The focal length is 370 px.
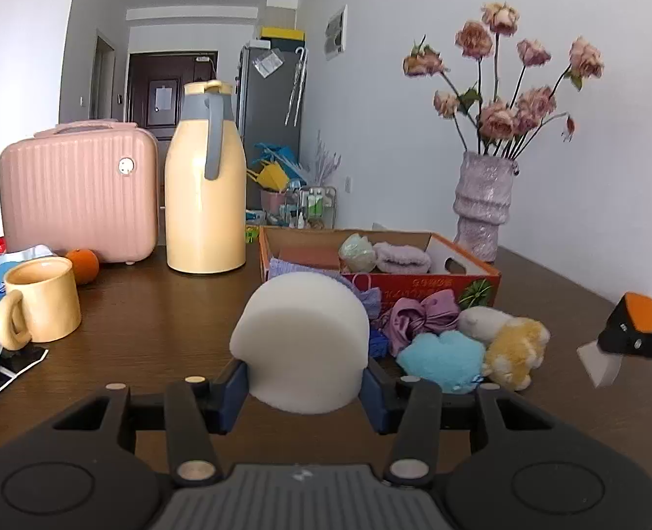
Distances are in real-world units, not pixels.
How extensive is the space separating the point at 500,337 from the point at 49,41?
3136mm

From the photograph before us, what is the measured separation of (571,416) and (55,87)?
3.105 metres

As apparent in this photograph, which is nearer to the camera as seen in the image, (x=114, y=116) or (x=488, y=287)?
(x=488, y=287)

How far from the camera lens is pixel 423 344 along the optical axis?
1.185 feet

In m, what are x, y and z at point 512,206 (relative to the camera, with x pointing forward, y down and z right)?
(0.929, -0.166, 0.528)

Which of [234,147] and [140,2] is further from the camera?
[140,2]

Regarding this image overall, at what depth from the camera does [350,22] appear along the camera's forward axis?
6.362 feet

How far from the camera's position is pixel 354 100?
1982mm

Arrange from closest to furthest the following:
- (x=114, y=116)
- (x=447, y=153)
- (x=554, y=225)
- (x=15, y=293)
(x=15, y=293) < (x=554, y=225) < (x=447, y=153) < (x=114, y=116)

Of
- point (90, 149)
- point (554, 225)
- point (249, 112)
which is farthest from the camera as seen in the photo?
point (249, 112)

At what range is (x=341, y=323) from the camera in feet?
0.392

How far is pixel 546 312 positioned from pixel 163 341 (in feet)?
1.941

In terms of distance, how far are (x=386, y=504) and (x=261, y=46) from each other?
3363mm

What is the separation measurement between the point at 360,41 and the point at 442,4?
33.02 inches

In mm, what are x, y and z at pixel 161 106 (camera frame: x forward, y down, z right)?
(4108, -2089, -2118)

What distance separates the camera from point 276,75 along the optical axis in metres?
2.868

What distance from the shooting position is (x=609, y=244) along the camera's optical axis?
2.062ft

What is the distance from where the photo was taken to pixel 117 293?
1.556 feet

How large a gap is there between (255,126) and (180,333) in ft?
9.663

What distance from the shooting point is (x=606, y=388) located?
1.100 ft

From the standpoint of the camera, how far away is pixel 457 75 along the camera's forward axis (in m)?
1.099

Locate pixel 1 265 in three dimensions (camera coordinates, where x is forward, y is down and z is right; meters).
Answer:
(0.357, -0.003, -0.447)

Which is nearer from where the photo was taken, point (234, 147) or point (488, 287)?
point (488, 287)
